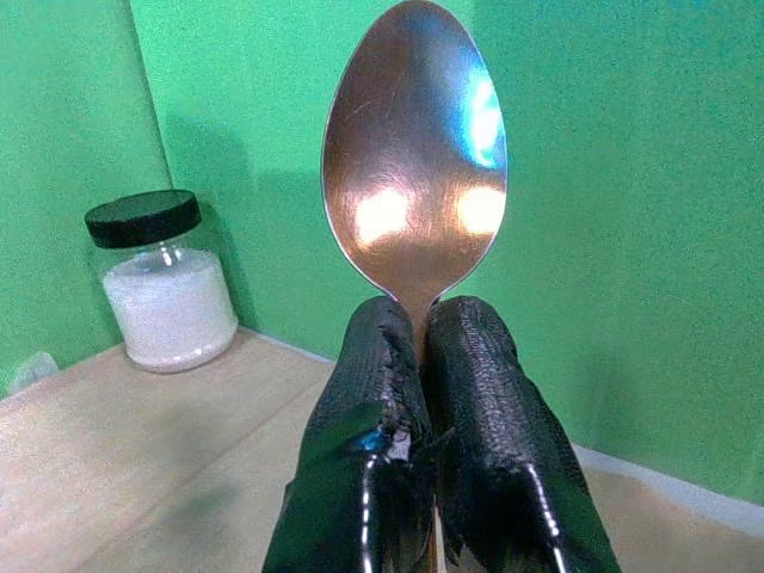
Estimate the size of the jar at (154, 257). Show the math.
Physical size: about 17.1 cm
Endpoints: (132, 196), (194, 365)
Size in the image = sqrt((194 - 132)^2 + (365 - 196)^2) = 180 px
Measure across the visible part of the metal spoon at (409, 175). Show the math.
Physical size: about 4.2 cm
Endpoints: (322, 175), (506, 175)
Size in the image = 506 - 322 = 184 px
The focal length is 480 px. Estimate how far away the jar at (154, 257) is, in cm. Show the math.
Depth = focal length * physical size / size in the image = 480 * 17.1 / 180 = 45.6 cm
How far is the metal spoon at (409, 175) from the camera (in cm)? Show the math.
Depth = focal length * physical size / size in the image = 480 * 4.2 / 184 = 11.0 cm
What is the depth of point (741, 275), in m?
0.217
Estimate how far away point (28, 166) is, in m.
0.437
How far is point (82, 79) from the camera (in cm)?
45.5
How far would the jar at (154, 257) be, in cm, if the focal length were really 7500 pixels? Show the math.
Depth = focal length * physical size / size in the image = 7500 * 17.1 / 180 = 712.5 cm
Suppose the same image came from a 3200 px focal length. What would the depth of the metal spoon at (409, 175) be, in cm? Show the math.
Depth = focal length * physical size / size in the image = 3200 * 4.2 / 184 = 73.0 cm
